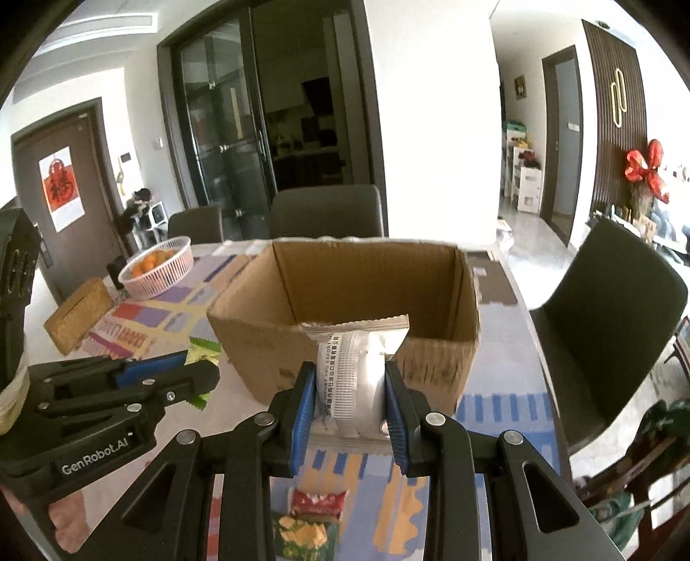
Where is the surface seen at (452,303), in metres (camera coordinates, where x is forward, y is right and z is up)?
(0.299, 0.122, -0.008)

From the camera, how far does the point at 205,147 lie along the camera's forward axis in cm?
152.8

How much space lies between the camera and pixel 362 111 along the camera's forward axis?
3.918 feet

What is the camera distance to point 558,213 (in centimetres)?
250.3

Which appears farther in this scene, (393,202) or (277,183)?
(277,183)

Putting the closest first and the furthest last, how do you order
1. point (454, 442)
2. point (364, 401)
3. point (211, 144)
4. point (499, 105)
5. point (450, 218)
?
point (454, 442)
point (364, 401)
point (499, 105)
point (450, 218)
point (211, 144)

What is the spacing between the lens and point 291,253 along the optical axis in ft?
1.09

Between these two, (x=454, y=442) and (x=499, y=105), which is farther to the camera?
(x=499, y=105)

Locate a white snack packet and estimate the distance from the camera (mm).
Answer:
(358,367), 102 mm

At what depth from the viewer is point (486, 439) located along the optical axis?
0.07 metres

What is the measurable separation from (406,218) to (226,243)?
0.95 meters

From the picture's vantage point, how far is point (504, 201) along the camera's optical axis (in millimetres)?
3180

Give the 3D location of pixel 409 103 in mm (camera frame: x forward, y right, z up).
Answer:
(1001, 287, 925)

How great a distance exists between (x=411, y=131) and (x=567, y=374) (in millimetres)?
1199

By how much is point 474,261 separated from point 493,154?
90.9 cm

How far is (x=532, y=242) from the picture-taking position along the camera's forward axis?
7.084ft

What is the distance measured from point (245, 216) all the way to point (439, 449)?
2.04 metres

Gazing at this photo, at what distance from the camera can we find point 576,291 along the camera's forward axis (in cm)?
52.0
